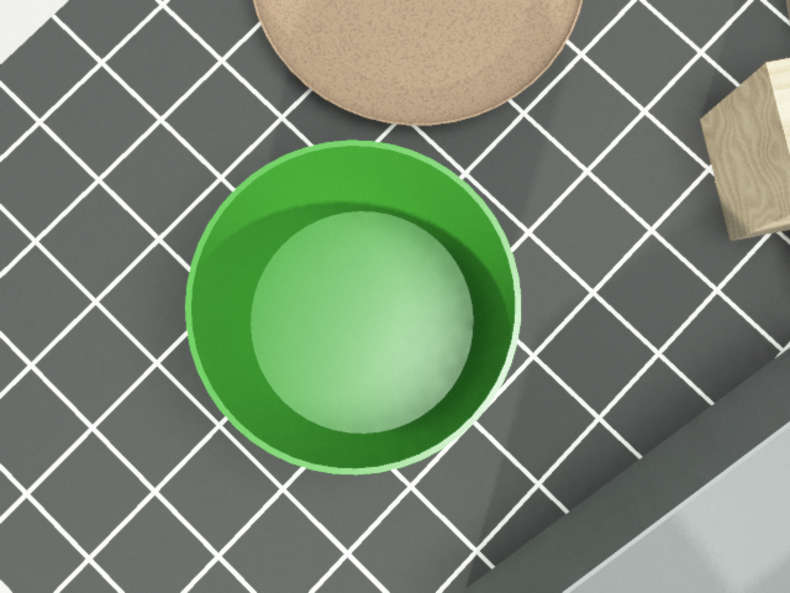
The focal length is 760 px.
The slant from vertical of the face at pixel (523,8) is 88°.
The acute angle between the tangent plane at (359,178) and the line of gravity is 5°.
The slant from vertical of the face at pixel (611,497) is 0°.
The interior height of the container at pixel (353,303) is 8.6 centimeters.
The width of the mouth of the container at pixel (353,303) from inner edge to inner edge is 13.2 centimeters.
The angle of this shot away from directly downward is 6°.
